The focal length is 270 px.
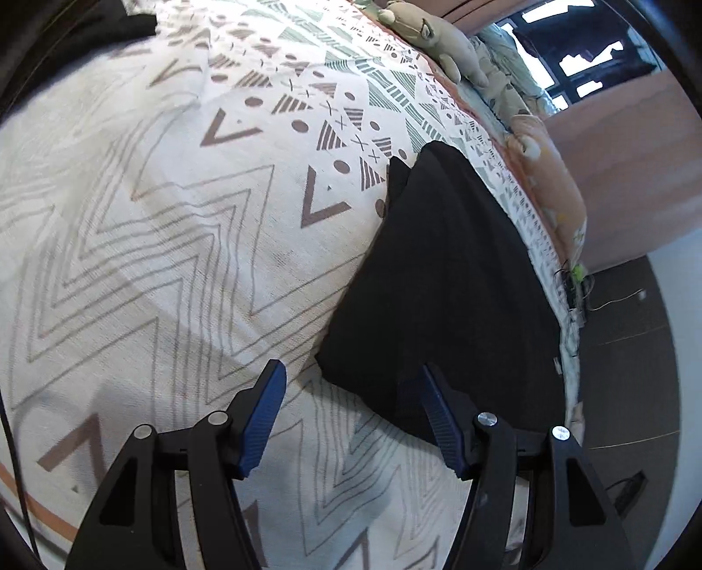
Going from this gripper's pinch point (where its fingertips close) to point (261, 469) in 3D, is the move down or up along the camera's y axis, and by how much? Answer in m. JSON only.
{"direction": "down", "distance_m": 0.045}

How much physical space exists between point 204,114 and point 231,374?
0.506 ft

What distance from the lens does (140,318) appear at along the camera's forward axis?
8.5 cm

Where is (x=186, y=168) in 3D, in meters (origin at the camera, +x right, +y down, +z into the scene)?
(-0.084, -0.067, 0.110)

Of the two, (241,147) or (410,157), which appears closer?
(241,147)

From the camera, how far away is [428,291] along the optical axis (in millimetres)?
190

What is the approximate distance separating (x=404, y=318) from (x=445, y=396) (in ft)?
0.289

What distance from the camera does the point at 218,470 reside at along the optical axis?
0.048 meters

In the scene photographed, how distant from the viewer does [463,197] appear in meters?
0.277

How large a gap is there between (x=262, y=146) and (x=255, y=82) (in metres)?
0.084

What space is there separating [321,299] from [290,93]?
0.183m

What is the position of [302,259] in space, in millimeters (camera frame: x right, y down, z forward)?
(-25, -20, 145)

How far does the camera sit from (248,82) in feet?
0.503

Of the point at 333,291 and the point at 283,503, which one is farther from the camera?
the point at 333,291

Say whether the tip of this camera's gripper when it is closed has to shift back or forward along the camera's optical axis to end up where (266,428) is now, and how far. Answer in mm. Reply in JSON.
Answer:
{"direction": "back", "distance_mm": 52}

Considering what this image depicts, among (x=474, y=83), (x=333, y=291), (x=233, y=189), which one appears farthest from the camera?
(x=474, y=83)

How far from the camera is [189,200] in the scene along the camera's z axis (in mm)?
109

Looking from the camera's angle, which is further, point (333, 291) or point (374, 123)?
point (374, 123)

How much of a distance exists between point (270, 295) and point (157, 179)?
0.278 ft

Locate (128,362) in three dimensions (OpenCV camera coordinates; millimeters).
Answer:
(-87, 26, 78)

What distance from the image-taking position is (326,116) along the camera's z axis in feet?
0.639

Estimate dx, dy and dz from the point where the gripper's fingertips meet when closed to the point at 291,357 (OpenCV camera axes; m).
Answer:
(-0.027, -0.005, -0.004)

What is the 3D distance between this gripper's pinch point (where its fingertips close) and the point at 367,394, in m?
0.026

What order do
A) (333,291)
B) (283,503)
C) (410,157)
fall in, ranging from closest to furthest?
(283,503) → (333,291) → (410,157)

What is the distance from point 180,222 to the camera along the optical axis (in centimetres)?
10.4

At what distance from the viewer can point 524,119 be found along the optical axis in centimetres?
79.2

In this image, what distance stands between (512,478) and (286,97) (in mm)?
261
